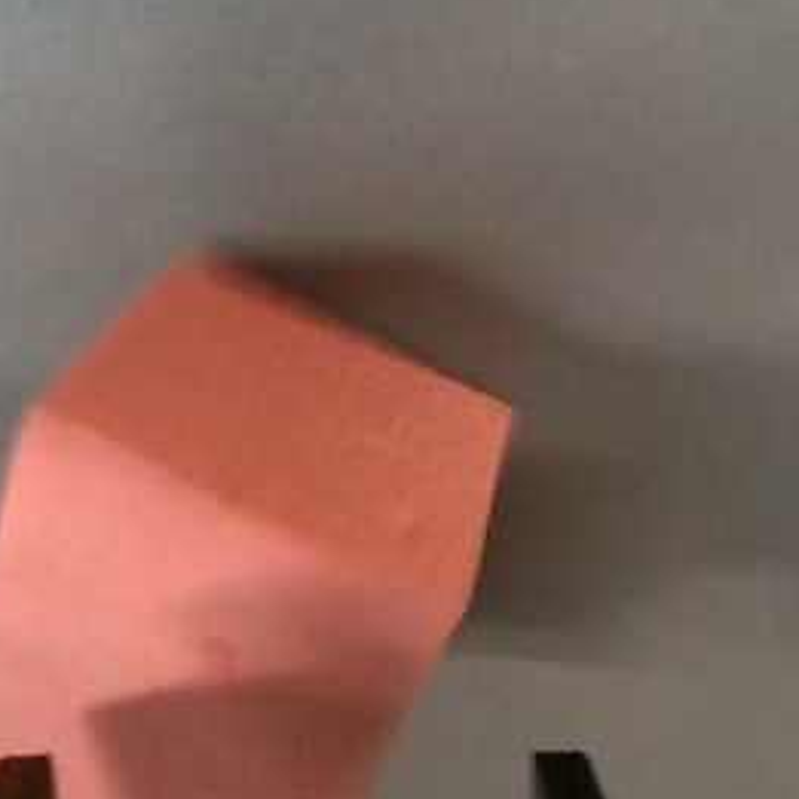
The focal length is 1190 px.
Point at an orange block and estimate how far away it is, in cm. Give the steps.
Location: (212, 604)
Endpoints: (1, 489), (428, 674)
Span in the image = √((428 − 1)² + (674 − 489)²) = 465 px
Actual span ≈ 5.9 cm
Distance = focal length × actual span ÷ span in the image = 1190 × 5.9 ÷ 465 = 15.1 cm
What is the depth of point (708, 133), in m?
0.165
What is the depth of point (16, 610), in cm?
15.9
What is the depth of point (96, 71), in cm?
18.8
